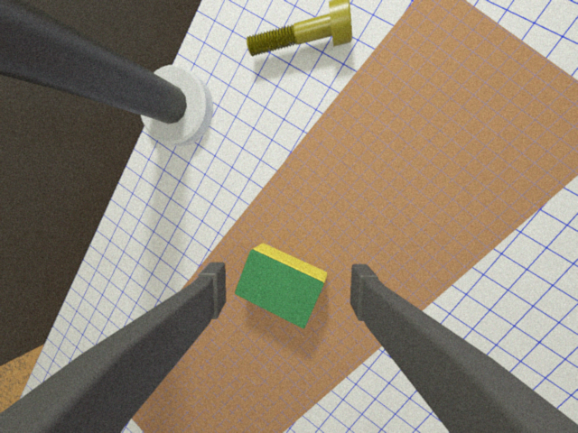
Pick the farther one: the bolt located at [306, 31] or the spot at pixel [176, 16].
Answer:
The spot at pixel [176, 16] is farther.
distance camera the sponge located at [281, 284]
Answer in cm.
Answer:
Maybe 28.5 centimetres.
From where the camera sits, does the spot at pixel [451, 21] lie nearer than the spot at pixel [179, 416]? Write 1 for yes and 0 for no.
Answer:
1
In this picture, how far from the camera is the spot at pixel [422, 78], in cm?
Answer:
It's roughly 27.0 centimetres from the lens.
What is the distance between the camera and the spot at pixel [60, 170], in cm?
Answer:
55.7 centimetres or so.
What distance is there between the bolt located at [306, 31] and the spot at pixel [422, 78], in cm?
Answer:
About 12.5 centimetres, straight-line.
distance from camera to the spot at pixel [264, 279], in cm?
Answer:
I'd estimate 28.9 centimetres.
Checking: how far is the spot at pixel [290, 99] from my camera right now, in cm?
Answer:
Maybe 30.3 centimetres.
